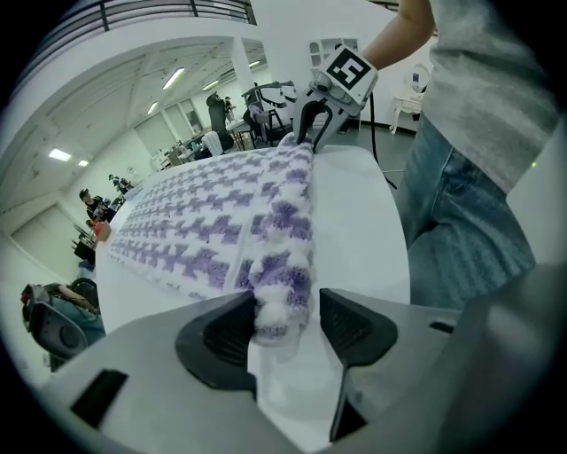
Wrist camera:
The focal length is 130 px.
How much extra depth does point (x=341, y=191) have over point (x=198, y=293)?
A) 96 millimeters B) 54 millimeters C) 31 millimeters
B

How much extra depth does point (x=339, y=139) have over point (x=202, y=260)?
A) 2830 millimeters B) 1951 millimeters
B

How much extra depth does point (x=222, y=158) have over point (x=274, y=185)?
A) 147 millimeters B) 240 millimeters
A

